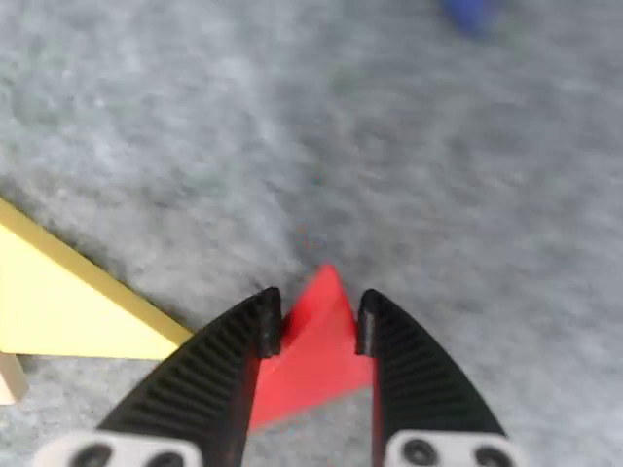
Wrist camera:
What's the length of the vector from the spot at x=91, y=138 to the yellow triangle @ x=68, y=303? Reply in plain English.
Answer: They're about 0.052 meters apart.
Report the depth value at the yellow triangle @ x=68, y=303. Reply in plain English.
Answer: Roughly 0.135 meters.
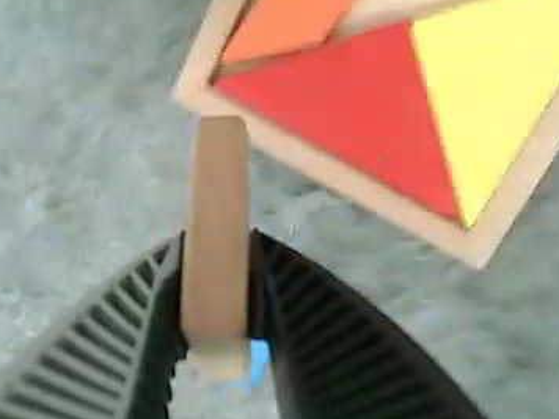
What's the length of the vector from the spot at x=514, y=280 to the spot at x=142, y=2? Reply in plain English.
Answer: They're about 0.162 meters apart.
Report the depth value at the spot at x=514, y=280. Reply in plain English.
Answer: Roughly 0.243 meters.
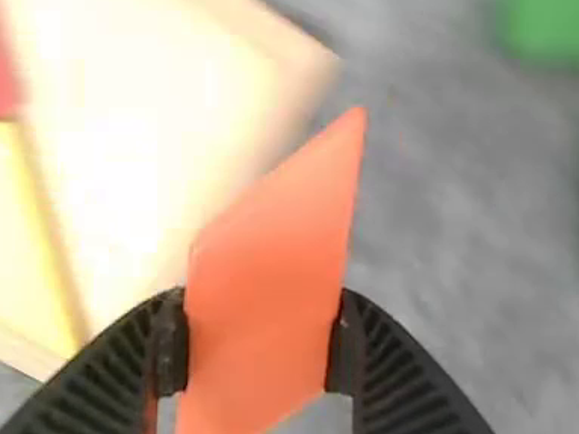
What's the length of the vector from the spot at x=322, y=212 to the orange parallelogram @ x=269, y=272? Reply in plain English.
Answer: They're about 0.014 meters apart.
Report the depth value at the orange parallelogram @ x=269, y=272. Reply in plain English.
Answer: Roughly 0.116 meters.
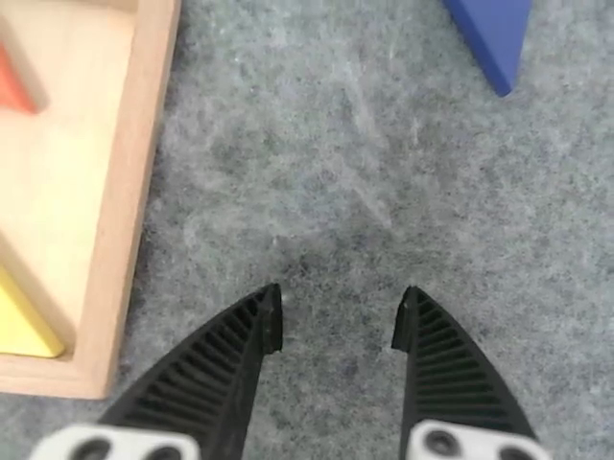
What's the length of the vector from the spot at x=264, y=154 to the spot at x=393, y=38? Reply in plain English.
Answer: They're about 0.060 meters apart.
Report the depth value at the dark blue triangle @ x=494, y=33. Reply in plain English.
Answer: Roughly 0.144 meters.
